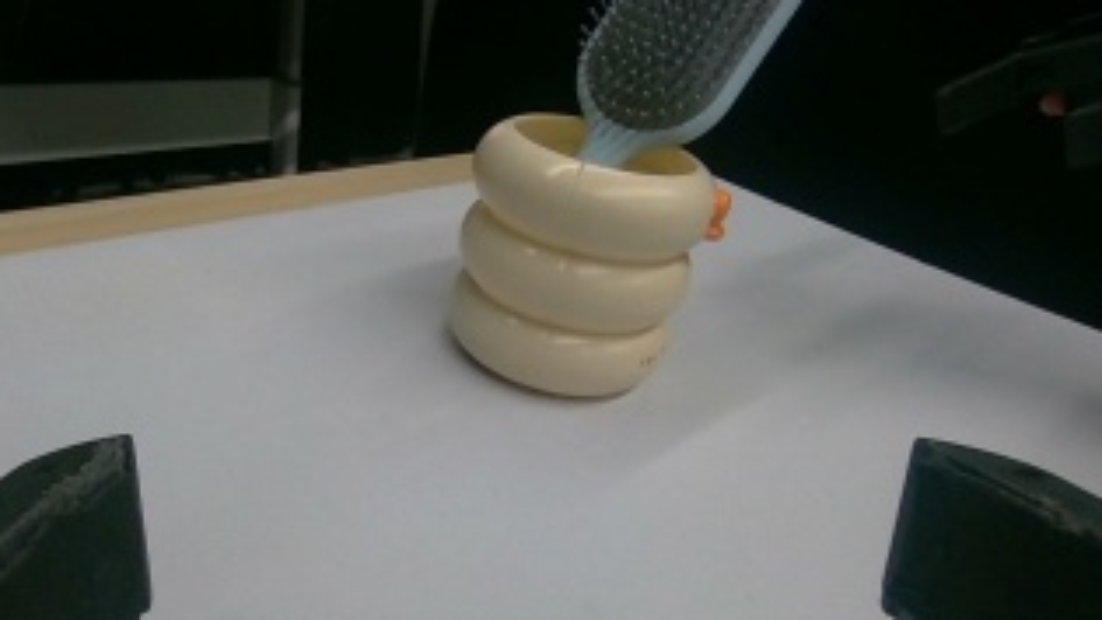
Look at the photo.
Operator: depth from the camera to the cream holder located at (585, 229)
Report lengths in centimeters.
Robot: 29
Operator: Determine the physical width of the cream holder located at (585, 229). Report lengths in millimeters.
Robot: 97
